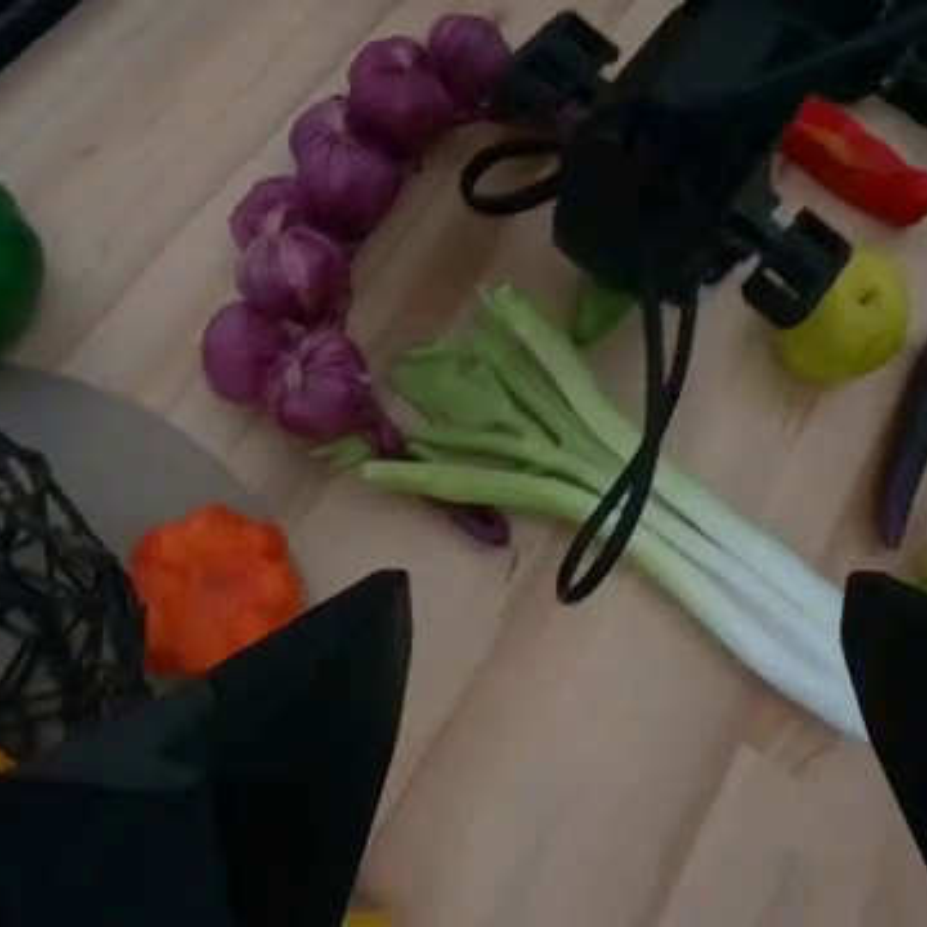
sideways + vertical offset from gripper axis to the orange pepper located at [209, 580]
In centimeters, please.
It's 16cm to the left and 11cm down.
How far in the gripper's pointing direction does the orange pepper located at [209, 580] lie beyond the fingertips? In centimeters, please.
Approx. 21cm.
